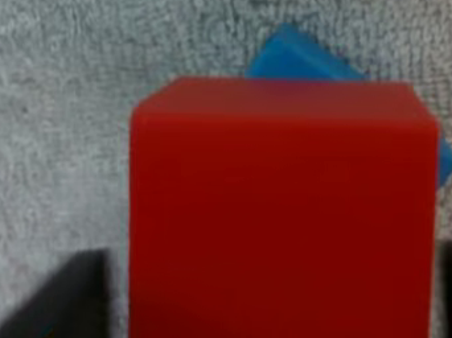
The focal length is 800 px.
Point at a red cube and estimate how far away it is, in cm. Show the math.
Location: (283, 196)
Edges: (130, 229), (432, 229)
Span in the image = 432 - 130 = 302 px
True span: about 3.8 cm
Depth = focal length * true span / span in the image = 800 * 3.8 / 302 = 10.1 cm
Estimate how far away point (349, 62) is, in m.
0.18
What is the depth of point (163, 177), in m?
0.10
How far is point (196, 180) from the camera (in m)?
0.10
